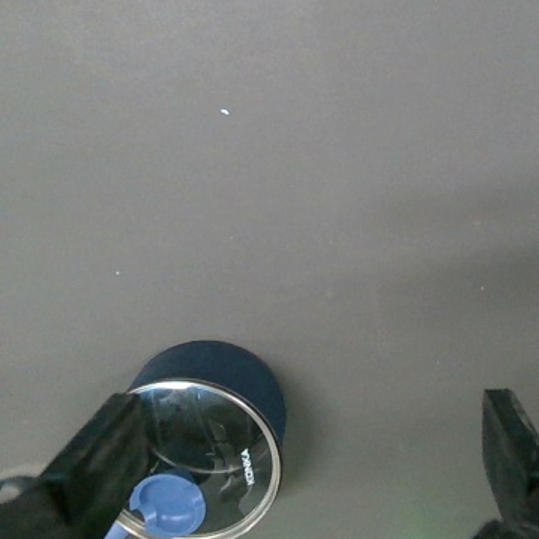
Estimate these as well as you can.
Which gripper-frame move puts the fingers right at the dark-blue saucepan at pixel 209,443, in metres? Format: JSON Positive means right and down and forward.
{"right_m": -0.116, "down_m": 0.176, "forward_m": 0.335}

